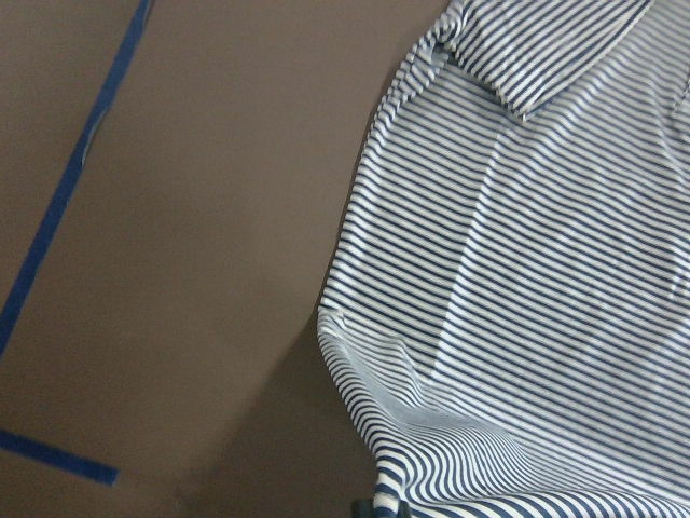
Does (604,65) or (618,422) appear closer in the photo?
(618,422)

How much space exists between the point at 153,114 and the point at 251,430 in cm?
20.4

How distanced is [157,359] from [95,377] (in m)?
0.04

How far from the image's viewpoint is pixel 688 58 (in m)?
0.36

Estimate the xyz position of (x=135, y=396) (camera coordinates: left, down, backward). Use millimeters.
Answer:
(125, 80, -298)

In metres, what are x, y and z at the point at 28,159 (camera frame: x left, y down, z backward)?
(0.192, -0.062, -0.302)

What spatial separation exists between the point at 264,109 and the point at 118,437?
21.9cm

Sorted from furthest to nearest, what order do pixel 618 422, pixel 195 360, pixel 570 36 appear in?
pixel 570 36 → pixel 618 422 → pixel 195 360

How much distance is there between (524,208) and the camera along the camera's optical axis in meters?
0.34

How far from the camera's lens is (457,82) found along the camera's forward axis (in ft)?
1.11

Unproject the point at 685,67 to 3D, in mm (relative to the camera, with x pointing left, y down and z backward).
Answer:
(-245, -140, -360)

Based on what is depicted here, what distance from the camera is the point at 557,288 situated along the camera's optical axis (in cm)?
33.2

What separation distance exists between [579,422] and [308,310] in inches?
7.50

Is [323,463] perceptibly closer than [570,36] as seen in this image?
Yes

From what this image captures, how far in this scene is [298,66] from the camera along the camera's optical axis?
0.33 meters

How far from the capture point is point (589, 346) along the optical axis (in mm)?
331

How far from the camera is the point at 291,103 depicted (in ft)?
1.06

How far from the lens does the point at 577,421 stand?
1.068 feet

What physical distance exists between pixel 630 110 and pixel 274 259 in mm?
269

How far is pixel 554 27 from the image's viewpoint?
35.1 cm

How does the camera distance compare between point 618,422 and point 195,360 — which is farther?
point 618,422

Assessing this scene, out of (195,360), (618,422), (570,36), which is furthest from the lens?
(570,36)

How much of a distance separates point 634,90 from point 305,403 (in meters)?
0.31
